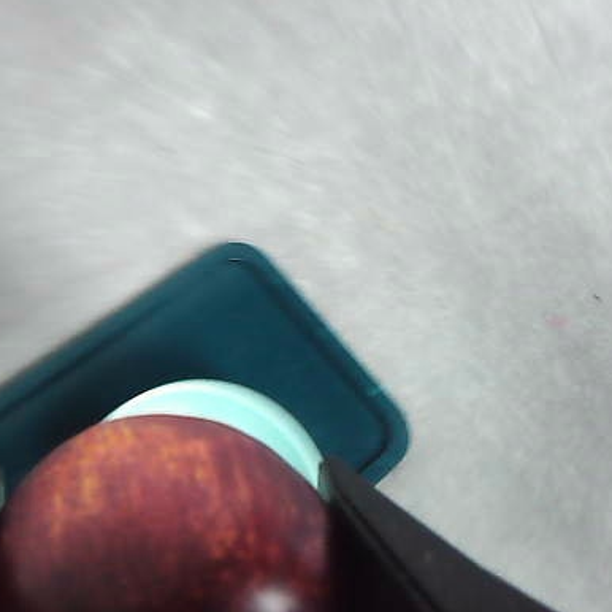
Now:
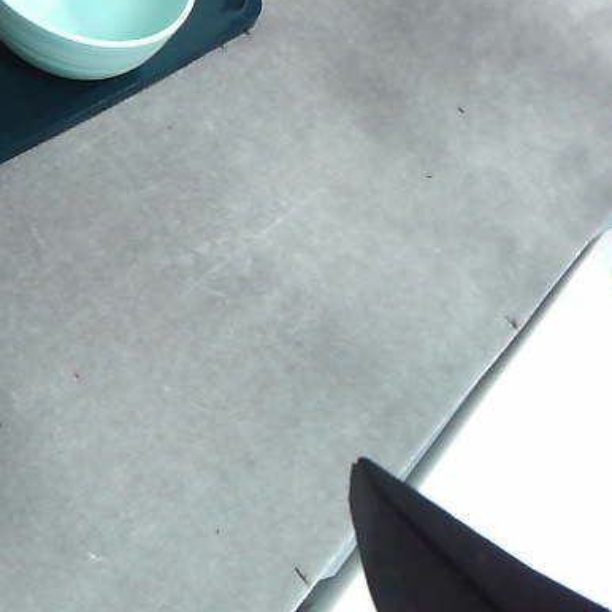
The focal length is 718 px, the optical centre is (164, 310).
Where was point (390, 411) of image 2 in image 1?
out of view
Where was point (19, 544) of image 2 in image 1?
out of view
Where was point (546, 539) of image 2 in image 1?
out of view
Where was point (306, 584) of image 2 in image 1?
out of view
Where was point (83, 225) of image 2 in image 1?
out of view
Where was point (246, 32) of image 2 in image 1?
[390, 470]
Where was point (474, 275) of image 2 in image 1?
out of view
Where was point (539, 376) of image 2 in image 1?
out of view
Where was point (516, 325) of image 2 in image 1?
out of view
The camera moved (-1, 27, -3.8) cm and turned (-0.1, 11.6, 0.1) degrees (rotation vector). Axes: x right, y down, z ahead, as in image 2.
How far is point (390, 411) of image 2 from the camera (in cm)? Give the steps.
Same point in image 1: out of view, so can't triangulate
Depth by eye ≈ 39.2 cm
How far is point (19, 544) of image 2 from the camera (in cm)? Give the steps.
Same point in image 1: out of view, so can't triangulate
Depth by eye ≈ 30.3 cm
